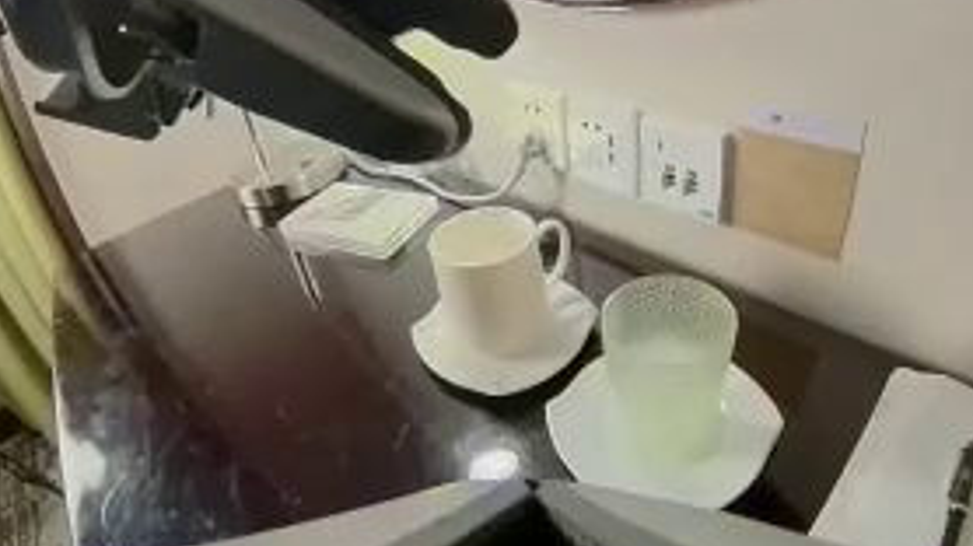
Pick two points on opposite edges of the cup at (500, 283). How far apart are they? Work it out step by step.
Real span: about 11.7 cm
Opposite edges: (500, 208), (500, 355)
Span in the image = 355 - 208 = 147 px
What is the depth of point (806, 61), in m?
0.350
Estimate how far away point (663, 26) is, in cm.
42.9
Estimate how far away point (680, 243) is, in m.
0.508
